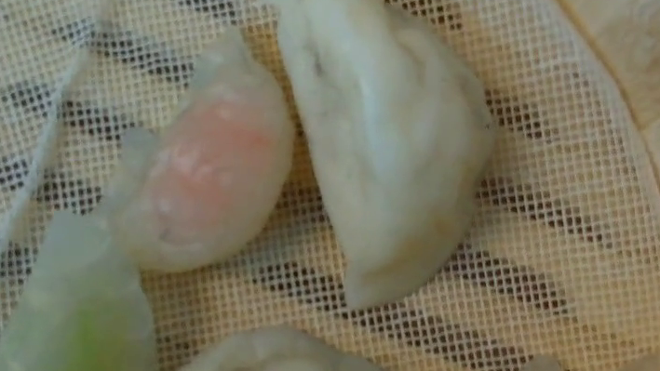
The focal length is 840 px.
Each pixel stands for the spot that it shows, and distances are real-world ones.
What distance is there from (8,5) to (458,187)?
0.082 metres

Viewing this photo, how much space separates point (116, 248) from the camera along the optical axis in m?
0.132

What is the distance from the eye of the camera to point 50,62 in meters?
0.143

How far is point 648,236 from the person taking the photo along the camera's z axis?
14.9 centimetres

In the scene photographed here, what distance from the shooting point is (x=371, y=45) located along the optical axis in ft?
0.430

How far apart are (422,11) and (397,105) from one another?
0.093 feet

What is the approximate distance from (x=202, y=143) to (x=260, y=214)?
15 mm

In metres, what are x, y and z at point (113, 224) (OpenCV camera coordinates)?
(-0.035, 0.006, 0.134)

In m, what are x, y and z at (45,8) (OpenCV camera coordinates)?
(-0.049, -0.030, 0.144)

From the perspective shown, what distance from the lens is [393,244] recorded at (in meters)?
0.134

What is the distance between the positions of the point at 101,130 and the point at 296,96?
0.112 feet

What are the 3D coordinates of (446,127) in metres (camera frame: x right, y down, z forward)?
(0.018, -0.009, 0.133)

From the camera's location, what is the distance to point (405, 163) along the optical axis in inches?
5.14

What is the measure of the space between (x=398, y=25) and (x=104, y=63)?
50mm

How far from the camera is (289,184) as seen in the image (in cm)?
14.4

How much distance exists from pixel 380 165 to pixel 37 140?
2.30 inches

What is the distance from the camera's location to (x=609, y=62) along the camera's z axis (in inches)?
5.81

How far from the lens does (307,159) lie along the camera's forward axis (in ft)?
0.472
